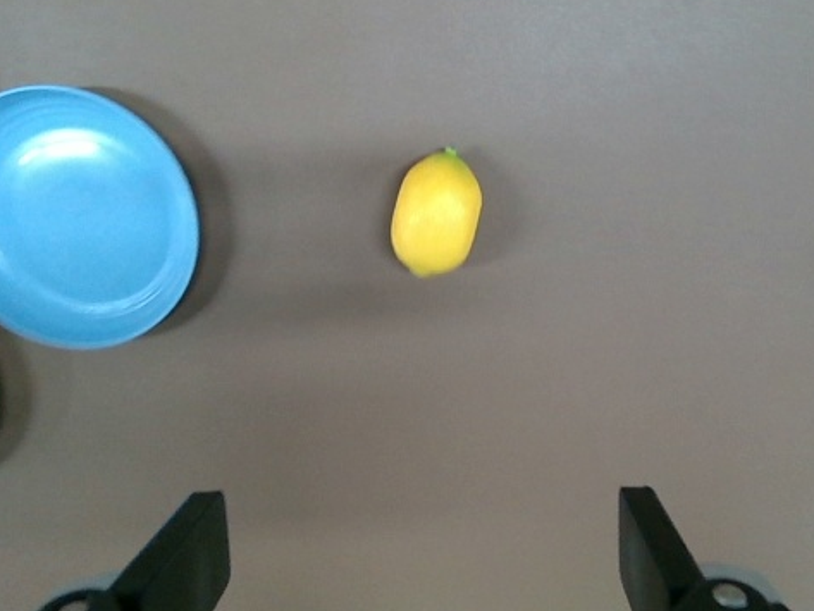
Query: Determine whether the lemon is within 7 inches of the end-effector fingertips. Answer yes or no.
Result: No
